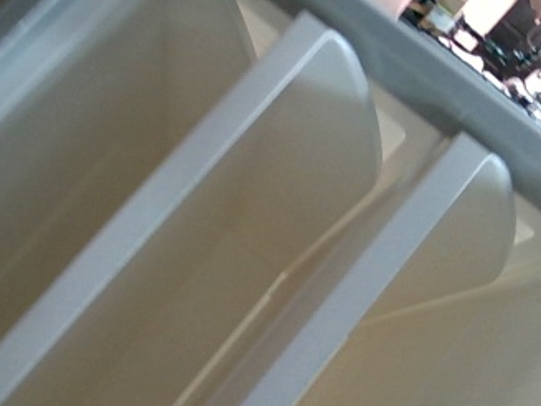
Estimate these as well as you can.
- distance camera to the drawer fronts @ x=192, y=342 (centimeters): 50.6
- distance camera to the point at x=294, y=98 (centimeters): 24.5
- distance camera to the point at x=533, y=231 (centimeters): 24.0
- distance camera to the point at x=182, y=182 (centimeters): 20.0
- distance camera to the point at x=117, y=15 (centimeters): 22.4
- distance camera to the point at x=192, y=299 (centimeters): 51.1
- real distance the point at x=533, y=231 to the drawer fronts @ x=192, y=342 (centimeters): 32.4
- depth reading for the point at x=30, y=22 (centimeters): 20.3
